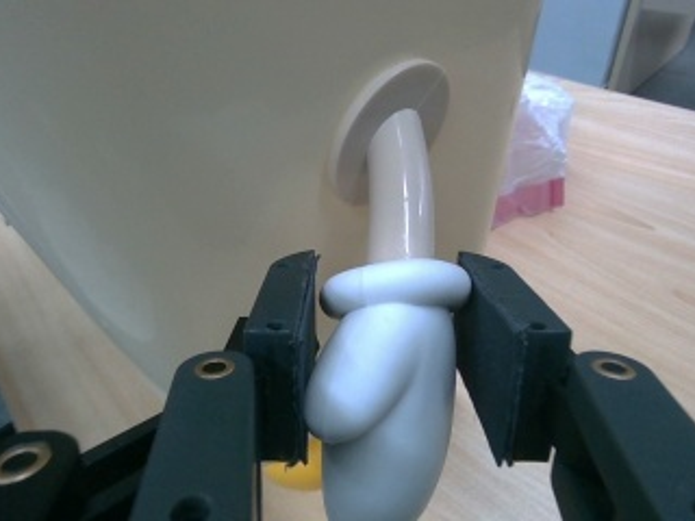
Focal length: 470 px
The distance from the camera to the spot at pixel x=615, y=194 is 38 centimetres.
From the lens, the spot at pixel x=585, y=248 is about 35 centimetres away.
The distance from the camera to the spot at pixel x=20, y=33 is 10 centimetres.
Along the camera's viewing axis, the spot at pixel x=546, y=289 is 33 centimetres out.
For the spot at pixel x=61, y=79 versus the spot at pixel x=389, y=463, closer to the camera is the spot at pixel x=389, y=463.
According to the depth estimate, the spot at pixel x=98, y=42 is 10 centimetres from the camera.
